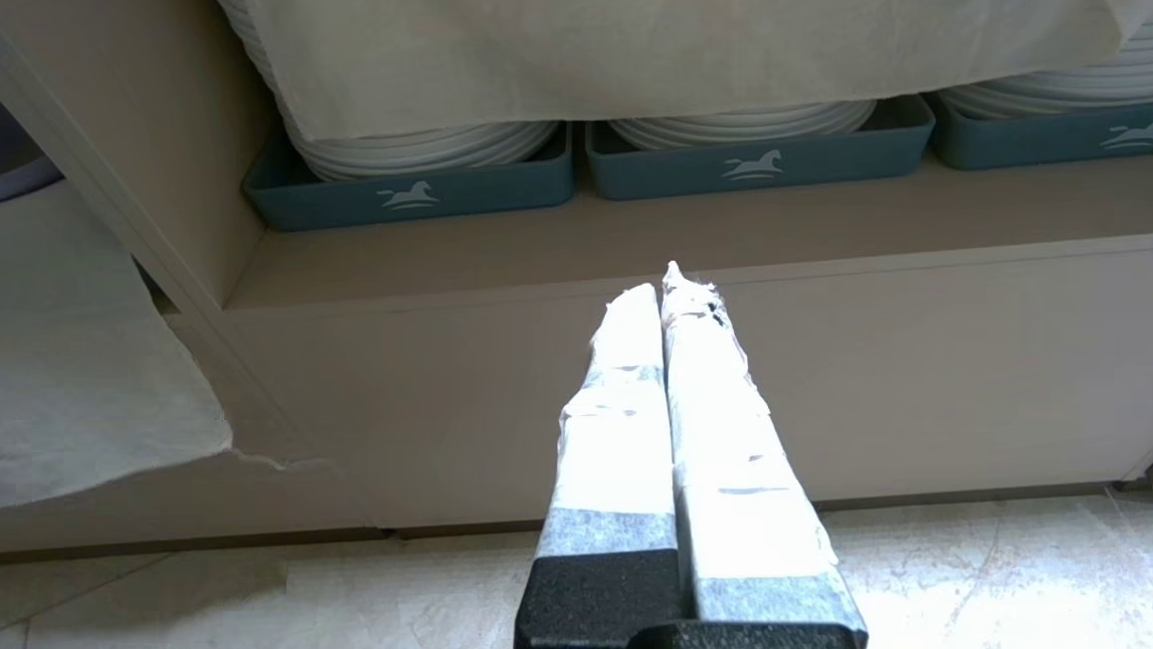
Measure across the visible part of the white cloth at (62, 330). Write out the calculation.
Actual size: about 22.1 cm
Edges: (26, 195), (102, 481)
Apparent size = sqrt((102 - 26)^2 + (481 - 195)^2) = 296 px
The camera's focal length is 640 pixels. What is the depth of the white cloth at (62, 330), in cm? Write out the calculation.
Distance from the camera = focal length * actual size / apparent size = 640 * 22.1 / 296 = 47.8 cm
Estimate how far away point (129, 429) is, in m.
0.47
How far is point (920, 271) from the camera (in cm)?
43.7
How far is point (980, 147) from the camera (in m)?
0.46
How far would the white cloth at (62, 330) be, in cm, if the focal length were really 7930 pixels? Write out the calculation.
Distance from the camera = focal length * actual size / apparent size = 7930 * 22.1 / 296 = 592.1 cm
